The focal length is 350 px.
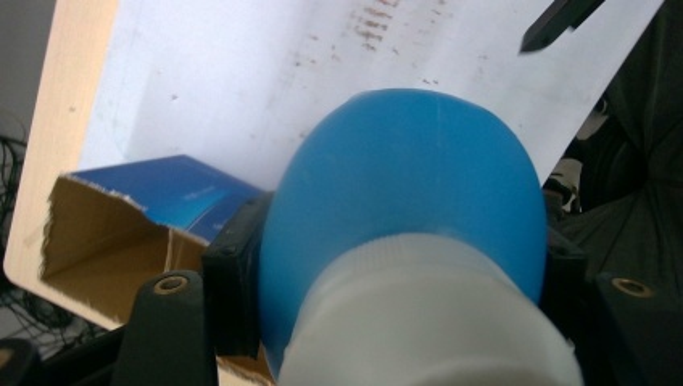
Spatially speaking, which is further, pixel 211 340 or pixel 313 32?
pixel 313 32

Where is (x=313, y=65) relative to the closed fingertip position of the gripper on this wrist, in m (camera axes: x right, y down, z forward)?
(-0.040, -0.145, 0.261)

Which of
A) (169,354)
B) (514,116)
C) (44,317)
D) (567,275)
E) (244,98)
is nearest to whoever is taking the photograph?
(169,354)

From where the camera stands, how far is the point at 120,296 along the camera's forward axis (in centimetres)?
30.3

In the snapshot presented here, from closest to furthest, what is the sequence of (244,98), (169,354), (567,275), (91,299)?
1. (169,354)
2. (567,275)
3. (91,299)
4. (244,98)

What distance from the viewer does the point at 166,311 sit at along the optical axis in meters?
0.06

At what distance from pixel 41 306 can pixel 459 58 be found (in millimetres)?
1715

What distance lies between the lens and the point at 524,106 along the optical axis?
35.9 centimetres

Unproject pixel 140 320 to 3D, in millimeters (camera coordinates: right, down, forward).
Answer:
(-35, 22, 60)

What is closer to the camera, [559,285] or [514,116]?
[559,285]

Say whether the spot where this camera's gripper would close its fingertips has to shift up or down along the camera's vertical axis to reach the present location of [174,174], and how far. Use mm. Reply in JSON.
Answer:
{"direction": "up", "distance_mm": 26}

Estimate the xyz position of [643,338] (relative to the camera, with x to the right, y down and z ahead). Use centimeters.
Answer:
(4.8, 2.3, 5.6)

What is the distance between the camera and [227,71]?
1.269 ft

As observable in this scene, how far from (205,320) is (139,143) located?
1.406 feet

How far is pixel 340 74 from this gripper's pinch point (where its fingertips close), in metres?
0.29

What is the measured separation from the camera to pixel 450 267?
0.05 m

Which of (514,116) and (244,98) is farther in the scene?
(244,98)

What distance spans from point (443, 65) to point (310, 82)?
0.14 m

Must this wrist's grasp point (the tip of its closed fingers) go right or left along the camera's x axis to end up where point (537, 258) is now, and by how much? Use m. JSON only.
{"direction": "right", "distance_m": 0.031}

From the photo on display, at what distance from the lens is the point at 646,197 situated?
474 millimetres

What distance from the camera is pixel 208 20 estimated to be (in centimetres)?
37.7

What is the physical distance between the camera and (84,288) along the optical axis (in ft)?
0.96

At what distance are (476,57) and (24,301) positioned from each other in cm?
177.3

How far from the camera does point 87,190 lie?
293 mm

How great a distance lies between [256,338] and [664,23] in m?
0.57

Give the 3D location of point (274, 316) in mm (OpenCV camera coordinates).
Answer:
(-15, 27, 76)
